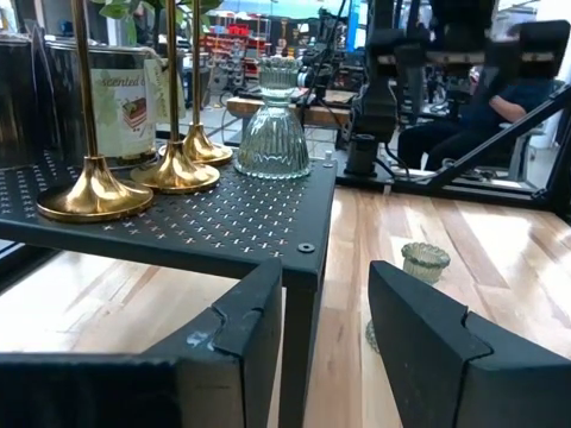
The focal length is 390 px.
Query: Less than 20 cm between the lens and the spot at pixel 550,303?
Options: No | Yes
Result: No
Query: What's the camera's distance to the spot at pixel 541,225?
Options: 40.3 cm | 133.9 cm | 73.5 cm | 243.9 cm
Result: 73.5 cm
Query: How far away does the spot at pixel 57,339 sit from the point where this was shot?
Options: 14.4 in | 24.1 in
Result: 14.4 in
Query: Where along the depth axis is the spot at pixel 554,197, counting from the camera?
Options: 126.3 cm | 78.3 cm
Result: 78.3 cm
